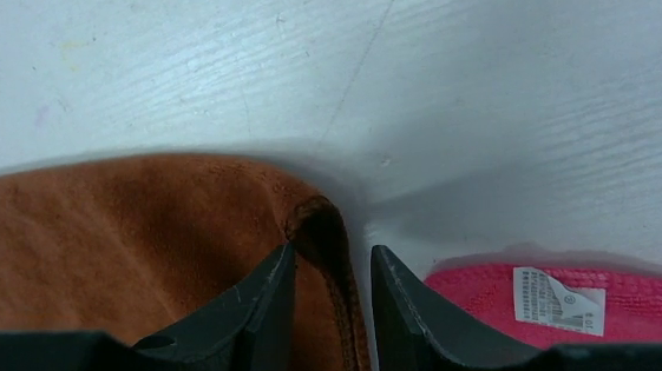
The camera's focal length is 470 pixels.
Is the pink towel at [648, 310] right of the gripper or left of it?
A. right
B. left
A
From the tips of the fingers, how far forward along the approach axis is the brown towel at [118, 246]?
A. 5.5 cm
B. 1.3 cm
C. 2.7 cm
C
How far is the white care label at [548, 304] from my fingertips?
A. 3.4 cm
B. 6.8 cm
B
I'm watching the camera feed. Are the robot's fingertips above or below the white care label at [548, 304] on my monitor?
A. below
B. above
B
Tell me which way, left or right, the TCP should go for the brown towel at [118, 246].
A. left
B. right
A
